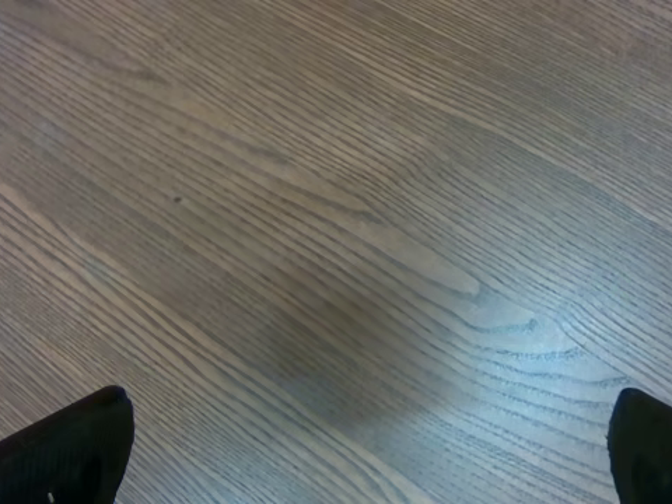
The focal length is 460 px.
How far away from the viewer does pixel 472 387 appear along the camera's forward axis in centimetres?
26.6

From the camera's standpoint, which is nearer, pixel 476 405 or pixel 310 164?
pixel 476 405

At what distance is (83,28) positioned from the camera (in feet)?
1.097

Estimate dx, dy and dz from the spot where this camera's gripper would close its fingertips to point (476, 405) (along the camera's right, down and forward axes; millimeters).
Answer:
(78, 57, 169)

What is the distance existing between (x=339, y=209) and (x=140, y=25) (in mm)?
196

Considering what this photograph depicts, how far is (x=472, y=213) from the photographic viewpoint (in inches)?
10.97

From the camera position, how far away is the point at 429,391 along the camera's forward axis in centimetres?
26.9

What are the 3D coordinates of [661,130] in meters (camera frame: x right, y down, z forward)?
(0.202, -0.075, 0.268)

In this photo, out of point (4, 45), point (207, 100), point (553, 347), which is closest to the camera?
point (553, 347)

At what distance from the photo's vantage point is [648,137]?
0.881ft

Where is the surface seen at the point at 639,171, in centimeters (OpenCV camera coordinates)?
(18.7, -5.0, 26.7)

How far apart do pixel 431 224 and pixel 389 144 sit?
0.059 meters

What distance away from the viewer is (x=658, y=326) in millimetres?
255

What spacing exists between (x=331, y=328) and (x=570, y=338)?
0.472ft

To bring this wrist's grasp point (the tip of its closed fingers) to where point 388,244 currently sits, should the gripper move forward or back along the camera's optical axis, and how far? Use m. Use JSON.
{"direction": "forward", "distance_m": 0.189}

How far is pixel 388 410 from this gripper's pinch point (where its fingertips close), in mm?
189

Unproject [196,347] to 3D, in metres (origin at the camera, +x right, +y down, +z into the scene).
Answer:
(-0.088, 0.061, 0.293)

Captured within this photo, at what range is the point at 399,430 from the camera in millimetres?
269

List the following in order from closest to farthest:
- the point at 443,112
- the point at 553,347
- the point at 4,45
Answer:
the point at 553,347 < the point at 443,112 < the point at 4,45

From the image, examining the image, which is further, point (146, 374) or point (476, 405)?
point (146, 374)

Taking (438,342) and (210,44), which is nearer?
(438,342)

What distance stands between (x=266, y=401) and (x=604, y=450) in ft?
0.736

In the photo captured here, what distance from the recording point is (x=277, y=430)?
0.280m

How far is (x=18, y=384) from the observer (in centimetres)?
30.7

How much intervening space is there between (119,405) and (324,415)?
0.206m

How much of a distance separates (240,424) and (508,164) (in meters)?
0.233

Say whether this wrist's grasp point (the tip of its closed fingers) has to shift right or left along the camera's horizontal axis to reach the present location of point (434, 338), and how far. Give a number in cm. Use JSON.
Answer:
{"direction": "right", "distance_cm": 5.5}
